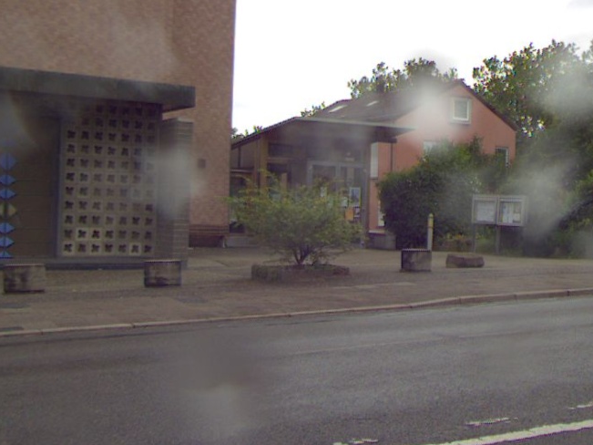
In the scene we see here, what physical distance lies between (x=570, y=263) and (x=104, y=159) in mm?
10535

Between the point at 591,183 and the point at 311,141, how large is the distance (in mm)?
10494

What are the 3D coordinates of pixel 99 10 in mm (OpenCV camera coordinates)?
(-5192, -5424, 24117)

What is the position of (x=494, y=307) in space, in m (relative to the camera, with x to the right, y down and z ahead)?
(2.66, 1.09, 11.94)

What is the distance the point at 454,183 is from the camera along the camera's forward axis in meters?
29.1

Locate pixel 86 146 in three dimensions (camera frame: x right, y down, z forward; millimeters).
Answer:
(-4649, -1662, 20439)

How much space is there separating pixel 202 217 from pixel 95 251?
307 inches

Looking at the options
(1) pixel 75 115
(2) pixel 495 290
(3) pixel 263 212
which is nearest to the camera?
(2) pixel 495 290

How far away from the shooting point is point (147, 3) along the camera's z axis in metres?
24.8

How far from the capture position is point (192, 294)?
13.2 meters

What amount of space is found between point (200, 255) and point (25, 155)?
175 inches

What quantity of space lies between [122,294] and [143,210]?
820cm

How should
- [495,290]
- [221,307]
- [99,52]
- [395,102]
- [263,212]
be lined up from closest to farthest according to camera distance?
1. [221,307]
2. [495,290]
3. [263,212]
4. [99,52]
5. [395,102]

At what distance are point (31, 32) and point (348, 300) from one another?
13944 millimetres

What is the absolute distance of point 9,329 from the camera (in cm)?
1064

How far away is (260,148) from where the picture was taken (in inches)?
1157

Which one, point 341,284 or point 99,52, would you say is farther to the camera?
point 99,52

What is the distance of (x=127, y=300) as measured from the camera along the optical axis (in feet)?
41.6

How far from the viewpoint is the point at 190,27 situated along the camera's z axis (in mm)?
28092

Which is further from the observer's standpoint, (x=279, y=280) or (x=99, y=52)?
(x=99, y=52)

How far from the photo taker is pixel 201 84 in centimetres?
2827

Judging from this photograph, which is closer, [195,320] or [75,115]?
[195,320]

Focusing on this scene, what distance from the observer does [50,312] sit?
38.6 feet
